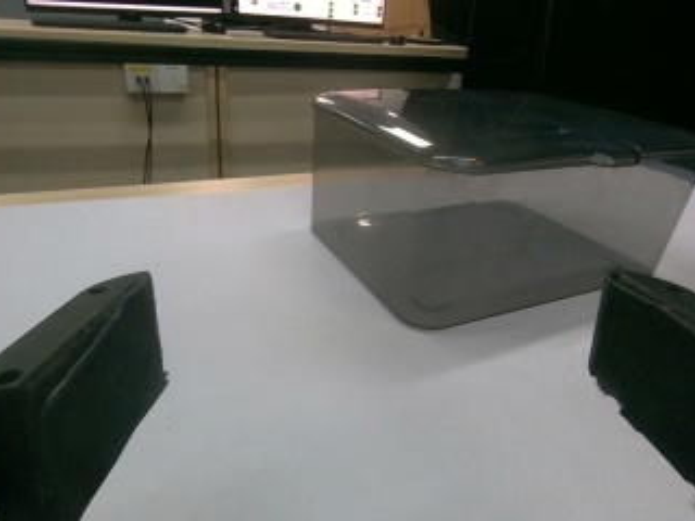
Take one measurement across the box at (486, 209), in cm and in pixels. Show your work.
Real span ≈ 25.6 cm
Endpoints: (311, 209), (683, 209)
Span in the image = 683 - 311 = 372 px
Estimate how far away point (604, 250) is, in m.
0.30
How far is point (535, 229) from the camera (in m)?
0.26
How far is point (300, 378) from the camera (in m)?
0.23
